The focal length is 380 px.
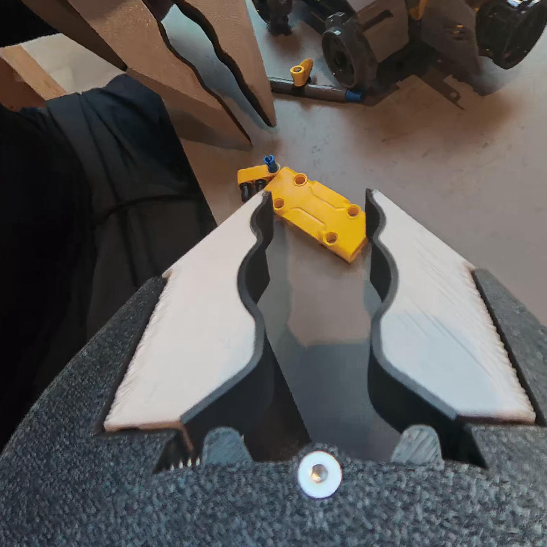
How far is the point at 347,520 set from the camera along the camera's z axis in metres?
0.050

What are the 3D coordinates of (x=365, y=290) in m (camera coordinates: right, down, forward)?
(0.042, 0.006, 0.160)

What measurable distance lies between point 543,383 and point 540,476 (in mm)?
18

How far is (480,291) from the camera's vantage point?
84 millimetres

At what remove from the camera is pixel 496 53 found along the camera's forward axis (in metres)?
0.150

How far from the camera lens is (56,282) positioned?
0.291 metres

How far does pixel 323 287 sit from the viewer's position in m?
0.166

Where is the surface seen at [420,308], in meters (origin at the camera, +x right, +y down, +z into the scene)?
(0.034, 0.007, 0.082)

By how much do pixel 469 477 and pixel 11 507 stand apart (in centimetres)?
6.3

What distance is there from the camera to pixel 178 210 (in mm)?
343

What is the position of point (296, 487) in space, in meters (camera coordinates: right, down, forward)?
(0.004, 0.028, 0.054)

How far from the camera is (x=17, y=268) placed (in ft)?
0.881

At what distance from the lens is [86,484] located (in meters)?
0.062

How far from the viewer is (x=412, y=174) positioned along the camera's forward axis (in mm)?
171
